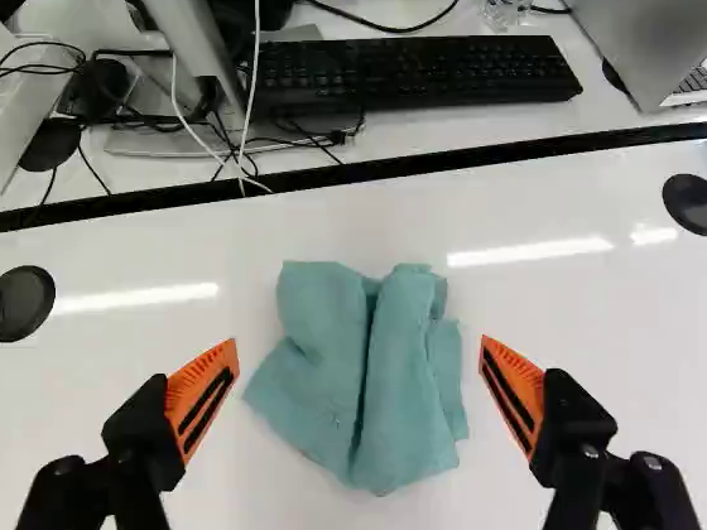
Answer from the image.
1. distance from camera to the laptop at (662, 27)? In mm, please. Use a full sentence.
In this image, the depth of the laptop at (662, 27) is roughly 355 millimetres.
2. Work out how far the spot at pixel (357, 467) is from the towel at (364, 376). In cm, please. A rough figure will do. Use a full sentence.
From the spot at pixel (357, 467) to the towel at (364, 376) it is 8 centimetres.
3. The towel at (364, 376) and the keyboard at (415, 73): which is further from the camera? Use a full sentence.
Of the towel at (364, 376) and the keyboard at (415, 73), the one with the larger depth is the keyboard.
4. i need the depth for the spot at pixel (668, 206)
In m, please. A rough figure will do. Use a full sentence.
The estimated depth of the spot at pixel (668, 206) from the camera is 0.37 metres.
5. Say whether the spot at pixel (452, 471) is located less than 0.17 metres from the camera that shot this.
no
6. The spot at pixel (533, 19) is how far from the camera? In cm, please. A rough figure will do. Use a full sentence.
The camera sees the spot at pixel (533, 19) at a depth of 48 centimetres.
